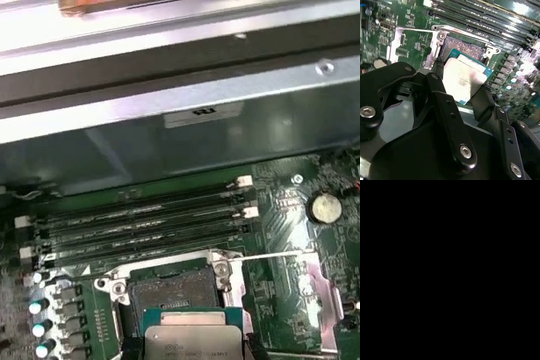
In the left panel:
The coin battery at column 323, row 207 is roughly 0.02 m across.
